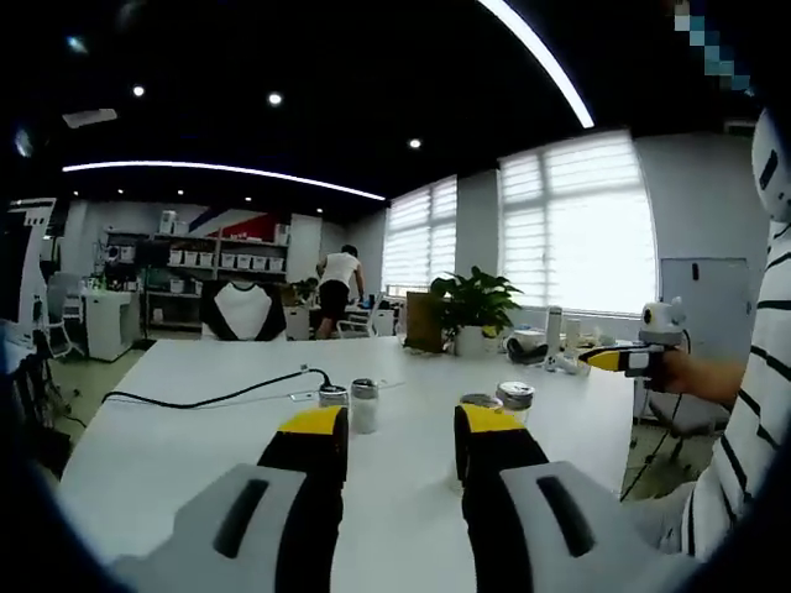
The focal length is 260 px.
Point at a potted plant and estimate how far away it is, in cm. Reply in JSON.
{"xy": [473, 305], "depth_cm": 100.3}
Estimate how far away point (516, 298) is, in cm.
253.9
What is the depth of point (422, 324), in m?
1.105
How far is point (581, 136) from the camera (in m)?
1.837
